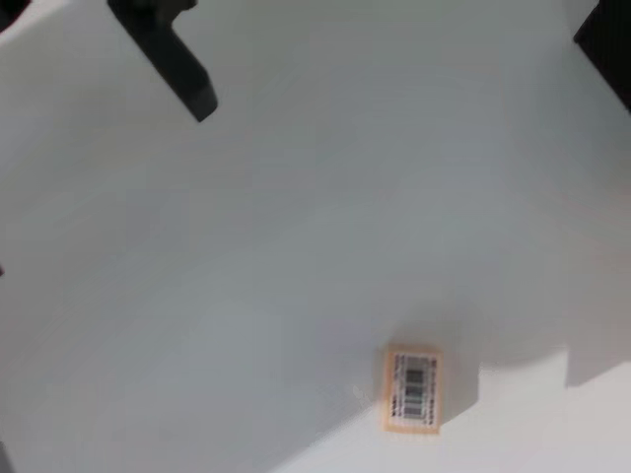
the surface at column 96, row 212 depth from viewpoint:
256 millimetres
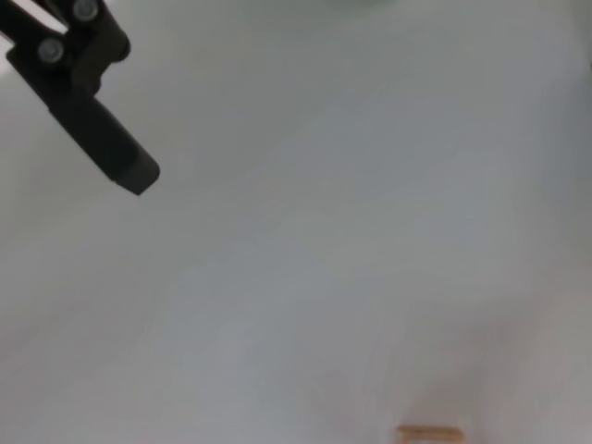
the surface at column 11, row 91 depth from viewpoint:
233 millimetres
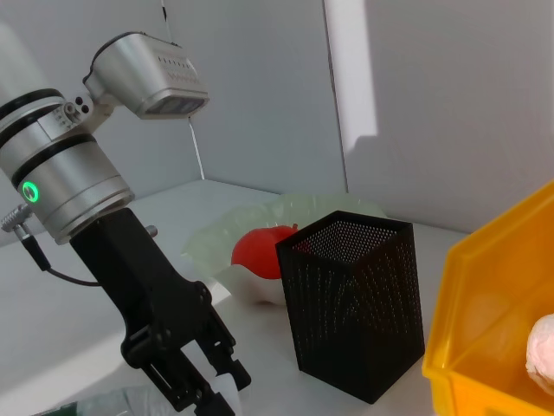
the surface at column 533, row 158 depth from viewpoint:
514 millimetres
